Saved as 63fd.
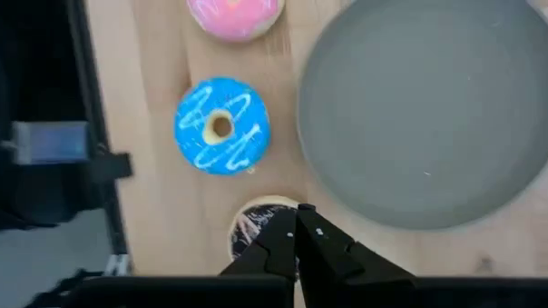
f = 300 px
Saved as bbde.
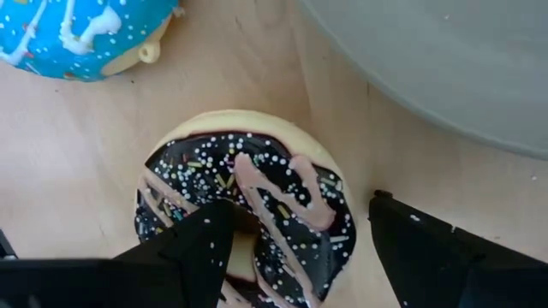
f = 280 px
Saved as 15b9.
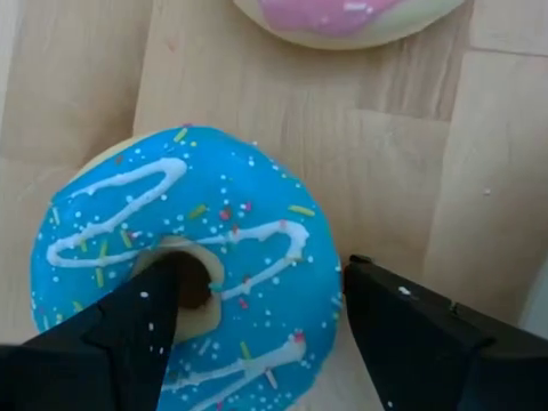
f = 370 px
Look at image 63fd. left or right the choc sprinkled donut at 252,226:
Left
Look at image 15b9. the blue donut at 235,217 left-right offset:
Left: 8 millimeters
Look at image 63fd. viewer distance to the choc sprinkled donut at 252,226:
254 millimeters
